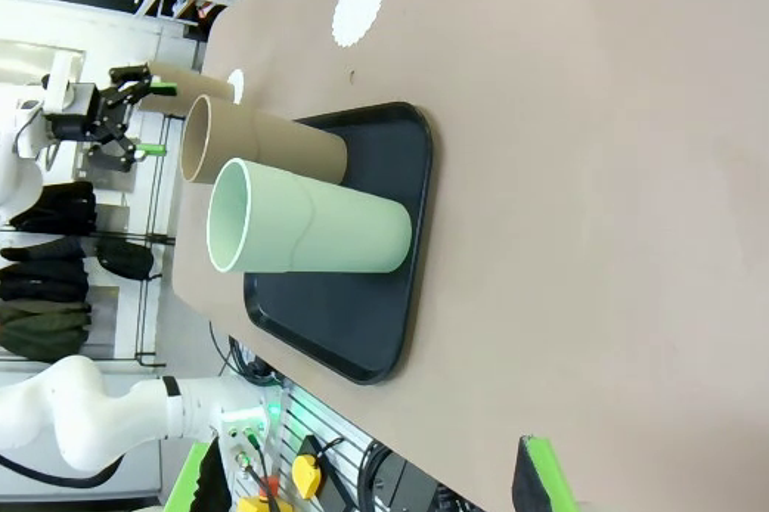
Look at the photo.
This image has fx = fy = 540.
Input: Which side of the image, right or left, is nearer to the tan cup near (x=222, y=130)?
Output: left
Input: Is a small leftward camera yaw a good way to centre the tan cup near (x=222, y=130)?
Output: yes
